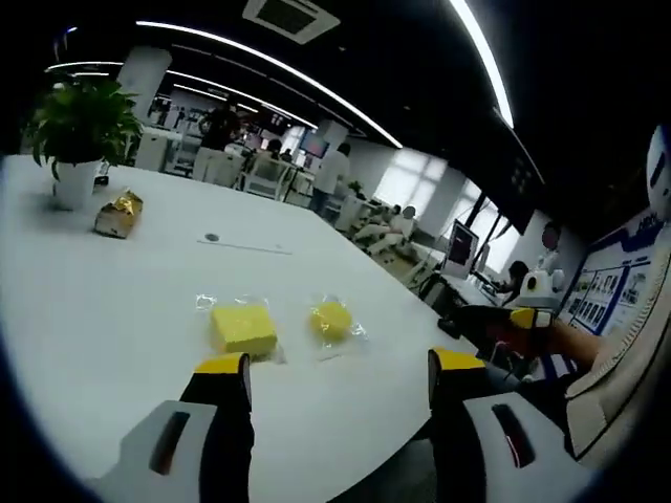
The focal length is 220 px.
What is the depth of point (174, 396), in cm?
15.9
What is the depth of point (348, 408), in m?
0.268
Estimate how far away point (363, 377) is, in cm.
34.0
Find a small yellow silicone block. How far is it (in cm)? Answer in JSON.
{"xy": [329, 320], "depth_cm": 39.5}
